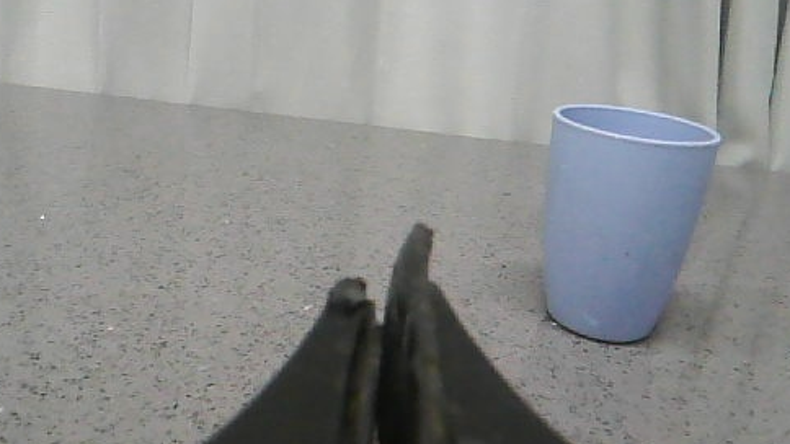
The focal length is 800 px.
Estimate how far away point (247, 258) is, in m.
0.447
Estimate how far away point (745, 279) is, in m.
0.500
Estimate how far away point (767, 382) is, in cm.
37.4
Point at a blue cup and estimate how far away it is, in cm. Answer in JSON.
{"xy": [630, 170], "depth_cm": 35.9}
